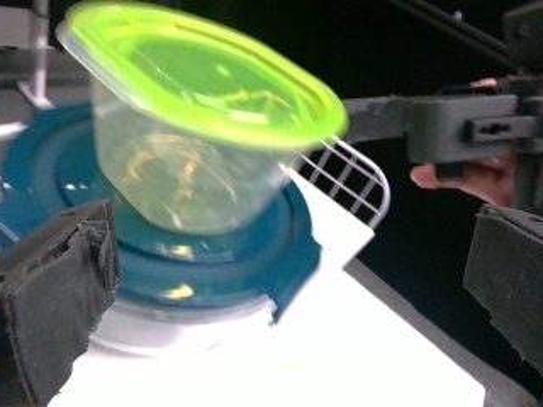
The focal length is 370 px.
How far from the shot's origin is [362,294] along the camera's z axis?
0.582 m

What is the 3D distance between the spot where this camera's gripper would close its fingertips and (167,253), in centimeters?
6.9

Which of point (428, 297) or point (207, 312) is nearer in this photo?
point (207, 312)

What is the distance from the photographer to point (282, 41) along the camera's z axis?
1.273 meters

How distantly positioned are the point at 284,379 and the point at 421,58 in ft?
3.145

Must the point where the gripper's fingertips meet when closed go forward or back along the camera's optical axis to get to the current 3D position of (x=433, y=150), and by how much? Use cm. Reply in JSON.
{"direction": "forward", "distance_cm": 3.2}

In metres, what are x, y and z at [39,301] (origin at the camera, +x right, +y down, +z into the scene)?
(-0.040, 0.017, 0.062)

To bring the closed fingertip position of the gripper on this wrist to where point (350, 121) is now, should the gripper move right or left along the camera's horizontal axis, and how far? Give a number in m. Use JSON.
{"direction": "right", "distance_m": 0.042}

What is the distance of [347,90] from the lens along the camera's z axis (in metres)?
1.196

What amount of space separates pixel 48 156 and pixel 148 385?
26.2 cm

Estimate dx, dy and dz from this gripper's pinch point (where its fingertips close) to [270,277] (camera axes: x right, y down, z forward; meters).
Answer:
(-0.006, 0.026, 0.056)

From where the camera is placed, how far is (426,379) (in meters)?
0.506

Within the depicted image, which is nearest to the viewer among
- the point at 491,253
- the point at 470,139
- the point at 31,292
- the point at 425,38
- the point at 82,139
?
the point at 31,292

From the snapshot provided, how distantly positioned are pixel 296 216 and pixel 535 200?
0.126 m

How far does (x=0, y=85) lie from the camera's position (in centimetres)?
158.2

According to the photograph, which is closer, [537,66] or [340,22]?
[537,66]

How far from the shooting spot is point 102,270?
0.270 feet

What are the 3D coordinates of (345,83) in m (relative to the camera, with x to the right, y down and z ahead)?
(0.236, -0.384, 1.192)

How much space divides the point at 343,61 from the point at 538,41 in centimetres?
103.5

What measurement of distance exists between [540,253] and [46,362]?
0.096 m

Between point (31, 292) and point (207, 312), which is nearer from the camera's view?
point (31, 292)

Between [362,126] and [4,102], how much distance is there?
1.793 metres

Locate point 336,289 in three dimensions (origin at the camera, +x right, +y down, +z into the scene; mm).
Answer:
(99, 131, 566)

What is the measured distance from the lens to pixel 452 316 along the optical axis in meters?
1.214

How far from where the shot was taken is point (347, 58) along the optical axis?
116.2cm

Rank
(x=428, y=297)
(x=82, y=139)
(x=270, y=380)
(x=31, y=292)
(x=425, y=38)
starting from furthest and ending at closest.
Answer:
(x=428, y=297) > (x=425, y=38) > (x=270, y=380) > (x=82, y=139) > (x=31, y=292)

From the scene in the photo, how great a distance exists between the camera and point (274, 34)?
1.282m
